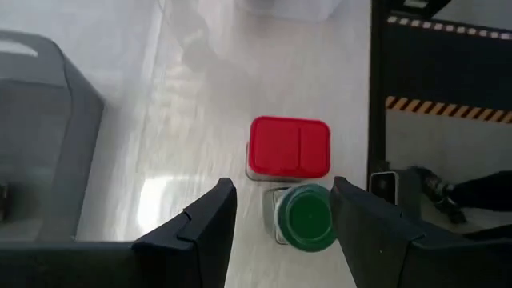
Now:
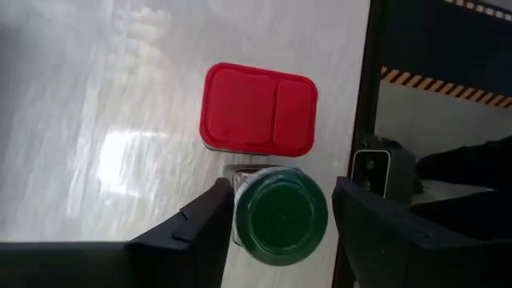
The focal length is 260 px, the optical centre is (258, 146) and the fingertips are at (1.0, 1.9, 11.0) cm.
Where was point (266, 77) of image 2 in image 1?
[293, 122]
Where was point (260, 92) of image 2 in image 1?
[289, 133]
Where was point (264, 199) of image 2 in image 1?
[295, 205]
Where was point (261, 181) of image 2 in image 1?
[291, 193]
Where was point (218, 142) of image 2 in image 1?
[262, 170]
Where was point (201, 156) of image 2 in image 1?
[244, 188]
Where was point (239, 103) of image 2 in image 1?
[275, 142]
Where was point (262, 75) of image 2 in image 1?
[291, 122]
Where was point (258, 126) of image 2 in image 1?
[289, 157]
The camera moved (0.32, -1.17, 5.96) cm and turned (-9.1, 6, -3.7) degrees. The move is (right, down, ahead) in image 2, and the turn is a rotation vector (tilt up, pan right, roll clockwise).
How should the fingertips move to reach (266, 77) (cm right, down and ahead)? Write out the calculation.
Same point in image 1: (293, 122)
Lens distortion: small
Without the rotation = (293, 122) rotated by (9.1, -6, 3.7) degrees = (269, 81)
Parallax in y = 81 - 77 = 4 px, too small to triangulate
Estimated depth ≈ 13.9 cm
Right of the camera = (x - centre x) · depth / focal length = (266 - 258) · 13.9 / 260 = 0.4 cm
Down from the camera = (y - centre y) · depth / focal length = (77 - 146) · 13.9 / 260 = -3.7 cm
Offset = (right, down, depth) - fingertips = (0.4, -3.7, 13.9) - (1.0, 1.9, 11.0) = (-0.6, -5.6, 2.9) cm
Between the fingers? no
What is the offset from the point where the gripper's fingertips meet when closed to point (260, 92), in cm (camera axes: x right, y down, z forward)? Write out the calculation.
Same point in image 1: (289, 133)
Lens distortion: small
Without the rotation = (289, 133) rotated by (9.1, -6, 3.7) degrees = (264, 92)
Parallax in x = 264 - 260 = 4 px, too small to triangulate
Estimated depth ≈ 13.7 cm
Right of the camera = (x - centre x) · depth / focal length = (260 - 258) · 13.7 / 260 = 0.1 cm
Down from the camera = (y - centre y) · depth / focal length = (92 - 146) · 13.7 / 260 = -2.8 cm
Offset = (right, down, depth) - fingertips = (0.1, -2.8, 13.7) - (1.0, 1.9, 11.0) = (-0.9, -4.7, 2.7) cm
Between the fingers? no
